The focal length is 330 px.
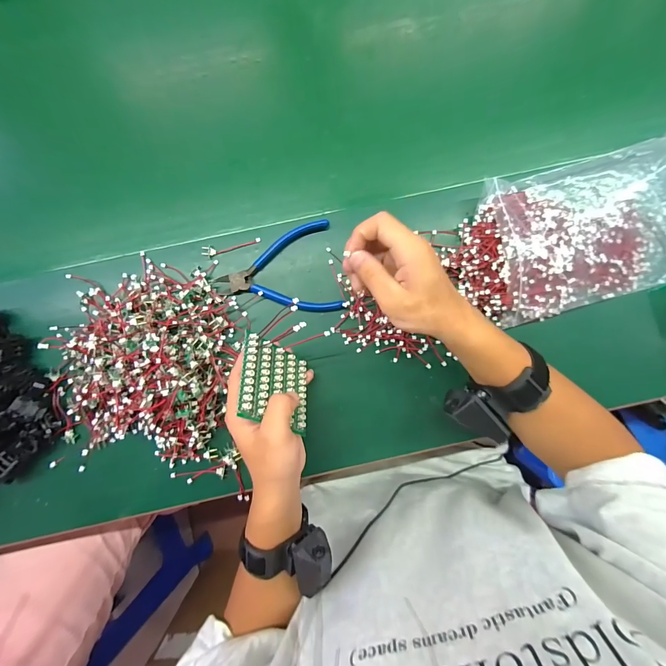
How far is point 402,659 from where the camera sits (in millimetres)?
219

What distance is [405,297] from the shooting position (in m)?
0.28

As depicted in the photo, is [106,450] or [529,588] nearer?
[529,588]

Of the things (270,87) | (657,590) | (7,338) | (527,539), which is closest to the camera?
(657,590)

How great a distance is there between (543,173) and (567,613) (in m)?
0.41

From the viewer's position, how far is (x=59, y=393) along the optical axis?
379 millimetres

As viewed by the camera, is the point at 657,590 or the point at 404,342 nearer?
the point at 657,590

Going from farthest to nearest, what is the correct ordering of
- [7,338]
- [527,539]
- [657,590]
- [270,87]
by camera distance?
[270,87] > [7,338] > [527,539] > [657,590]

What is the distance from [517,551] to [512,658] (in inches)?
3.18

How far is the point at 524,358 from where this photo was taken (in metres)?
0.30

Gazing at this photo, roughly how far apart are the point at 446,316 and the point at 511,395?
9.9 cm

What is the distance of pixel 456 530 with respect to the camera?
0.32 metres

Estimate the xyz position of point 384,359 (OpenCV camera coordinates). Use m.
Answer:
(0.060, 0.031, 0.391)

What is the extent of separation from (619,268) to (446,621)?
40.7 centimetres

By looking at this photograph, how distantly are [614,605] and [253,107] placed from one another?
22.93 inches

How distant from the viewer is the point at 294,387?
33.8 centimetres

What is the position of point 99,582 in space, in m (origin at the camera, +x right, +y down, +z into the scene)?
(-0.354, 0.378, 0.507)

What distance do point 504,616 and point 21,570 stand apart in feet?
2.04

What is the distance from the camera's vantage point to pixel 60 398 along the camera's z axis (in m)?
0.38

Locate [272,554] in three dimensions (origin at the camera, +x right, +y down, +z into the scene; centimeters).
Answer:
(-5.8, 21.3, 32.3)

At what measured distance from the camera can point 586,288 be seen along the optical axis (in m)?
0.39

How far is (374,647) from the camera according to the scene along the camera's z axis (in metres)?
0.23
